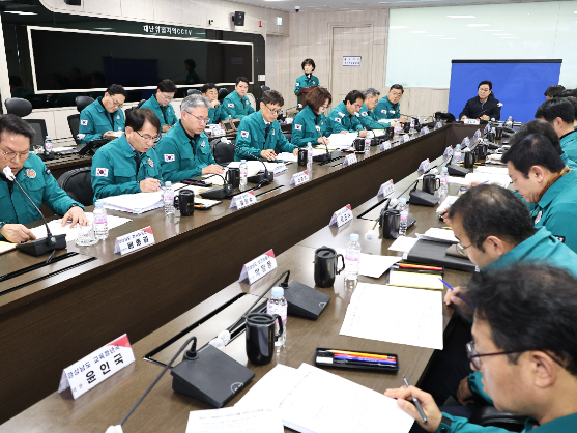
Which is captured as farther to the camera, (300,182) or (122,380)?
(300,182)

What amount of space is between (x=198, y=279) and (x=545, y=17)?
8.77 meters

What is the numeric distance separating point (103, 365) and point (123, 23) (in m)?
6.55

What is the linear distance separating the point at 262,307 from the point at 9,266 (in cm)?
94

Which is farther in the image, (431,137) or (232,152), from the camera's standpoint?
(431,137)

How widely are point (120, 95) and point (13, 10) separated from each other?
179 centimetres

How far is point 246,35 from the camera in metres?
8.97

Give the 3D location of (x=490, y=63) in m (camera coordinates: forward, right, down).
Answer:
(8.84, 3.79, -2.87)

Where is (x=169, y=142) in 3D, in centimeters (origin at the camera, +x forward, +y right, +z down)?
(338, -87, -54)

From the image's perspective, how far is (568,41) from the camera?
836 centimetres

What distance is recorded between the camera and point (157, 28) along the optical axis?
712 centimetres

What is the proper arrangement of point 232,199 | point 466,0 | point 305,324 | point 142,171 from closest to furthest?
1. point 305,324
2. point 232,199
3. point 142,171
4. point 466,0

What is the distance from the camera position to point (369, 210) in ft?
8.50

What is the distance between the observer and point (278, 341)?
1288 millimetres

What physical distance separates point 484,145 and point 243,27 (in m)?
6.05

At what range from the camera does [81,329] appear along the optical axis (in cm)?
173

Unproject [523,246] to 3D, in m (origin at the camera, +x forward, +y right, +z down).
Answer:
(1.33, 0.66, 0.08)

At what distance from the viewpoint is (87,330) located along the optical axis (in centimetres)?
175

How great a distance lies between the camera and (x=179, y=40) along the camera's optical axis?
295 inches

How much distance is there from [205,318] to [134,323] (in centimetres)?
69

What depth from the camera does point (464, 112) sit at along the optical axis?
7006 millimetres

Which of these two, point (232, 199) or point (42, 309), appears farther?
point (232, 199)

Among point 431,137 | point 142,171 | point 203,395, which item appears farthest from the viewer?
point 431,137
